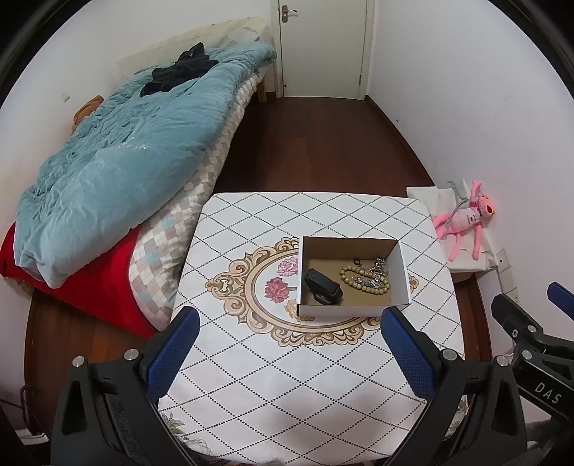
(1) Depth comparison between point (371, 63) and the worktop at (273, 387): which is farther?
Solution: Point (371, 63), by depth.
(2) Under 59cm from the camera, point (350, 332)? (yes/no)
Solution: Yes.
(3) Is the distance from the camera to point (148, 84) smaller than the distance from the camera to point (273, 424)? (yes/no)
Solution: No.
(4) Looking at this photo, is point (278, 385) or point (149, 162) farther from where the picture was taken?
Solution: Point (149, 162) is more distant.
